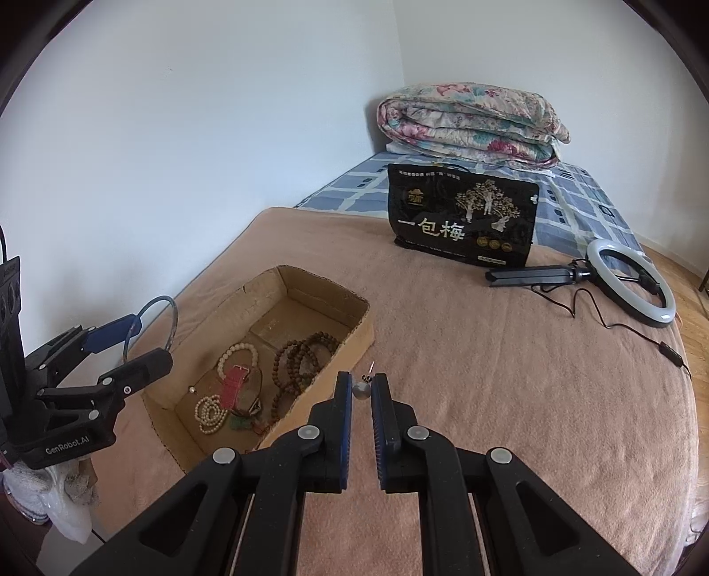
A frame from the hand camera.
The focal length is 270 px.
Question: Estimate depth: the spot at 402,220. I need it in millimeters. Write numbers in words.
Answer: Four hundred thirty-one millimetres

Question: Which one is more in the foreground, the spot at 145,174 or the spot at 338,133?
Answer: The spot at 145,174

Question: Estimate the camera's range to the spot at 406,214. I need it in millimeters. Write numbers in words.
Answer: Four hundred twenty-one millimetres

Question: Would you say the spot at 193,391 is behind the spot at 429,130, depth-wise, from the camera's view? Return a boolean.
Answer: False

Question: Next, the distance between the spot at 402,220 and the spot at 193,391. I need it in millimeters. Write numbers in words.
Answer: Four hundred five millimetres

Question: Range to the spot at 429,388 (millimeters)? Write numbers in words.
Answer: Two hundred eighty millimetres

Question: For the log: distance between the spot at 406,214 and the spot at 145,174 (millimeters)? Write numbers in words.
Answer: Four hundred seventy-two millimetres

